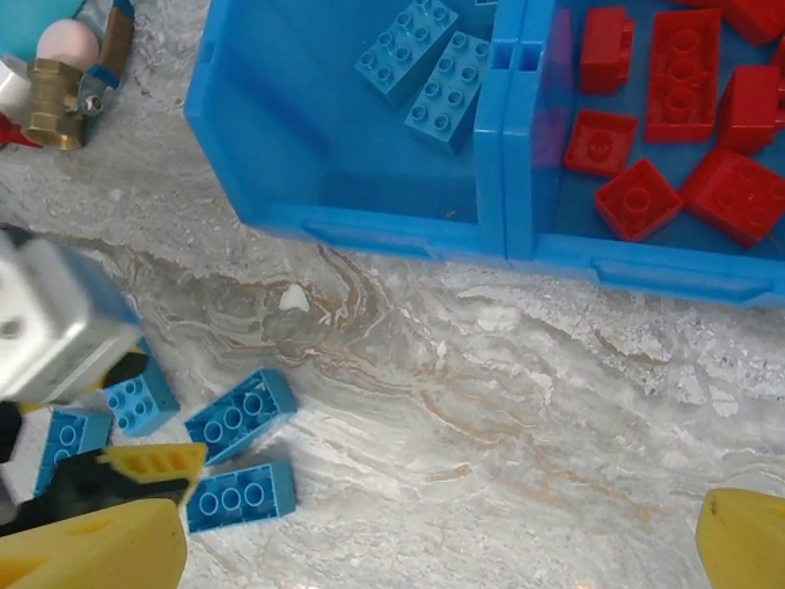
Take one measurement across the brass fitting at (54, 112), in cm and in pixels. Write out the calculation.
True size ≈ 6.1 cm
Endpoints: (50, 146), (62, 63)
Size in the image = sqrt((62 - 50)^2 + (146 - 63)^2) = 84 px
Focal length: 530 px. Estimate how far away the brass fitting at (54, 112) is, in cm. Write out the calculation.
Distance from the camera = focal length * true size / size in the image = 530 * 6.1 / 84 = 38.5 cm
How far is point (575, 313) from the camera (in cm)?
29.3
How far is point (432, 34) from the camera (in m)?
0.318
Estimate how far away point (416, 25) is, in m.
0.322
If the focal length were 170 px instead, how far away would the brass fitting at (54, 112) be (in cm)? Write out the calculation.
Distance from the camera = focal length * true size / size in the image = 170 * 6.1 / 84 = 12.3 cm
